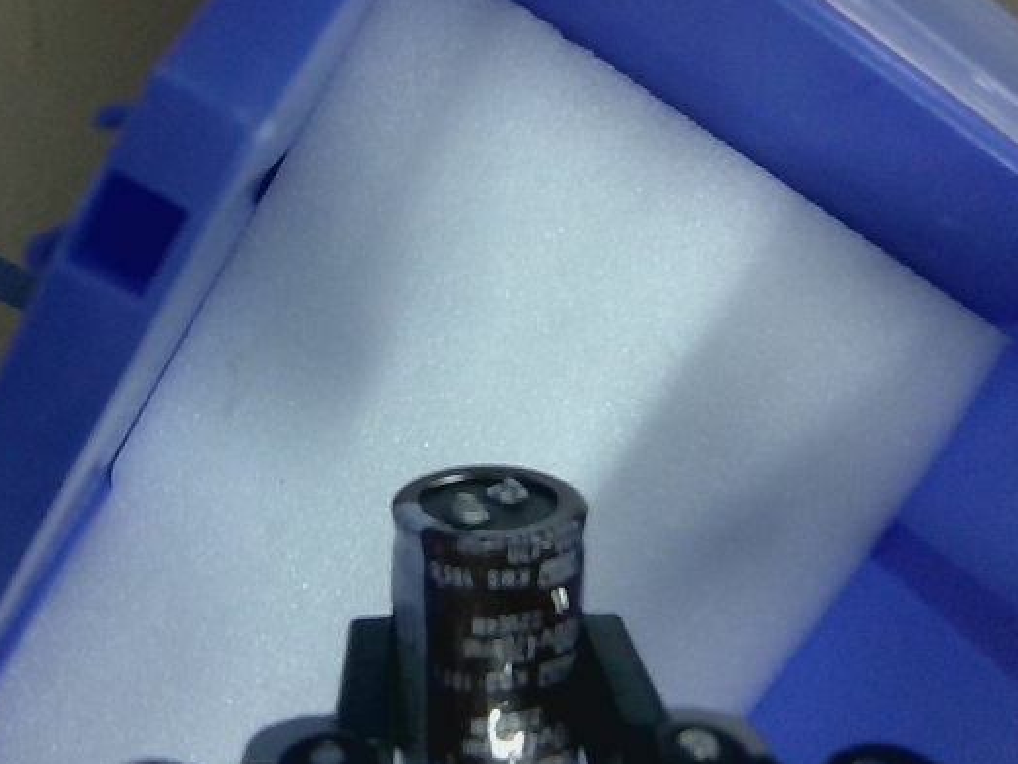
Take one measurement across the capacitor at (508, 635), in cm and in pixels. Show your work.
Real size ≈ 2.7 cm
Edge pixels: (397, 635), (579, 635)
Size in pixels = 579 - 397 = 182 px
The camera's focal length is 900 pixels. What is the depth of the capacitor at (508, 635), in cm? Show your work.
Distance from the camera = focal length × real size / size in pixels = 900 × 2.7 / 182 = 13.4 cm
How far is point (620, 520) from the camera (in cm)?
25.9
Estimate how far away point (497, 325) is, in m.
0.242
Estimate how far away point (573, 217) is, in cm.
23.7
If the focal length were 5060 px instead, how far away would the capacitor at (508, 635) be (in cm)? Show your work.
Distance from the camera = focal length × real size / size in pixels = 5060 × 2.7 / 182 = 75.1 cm
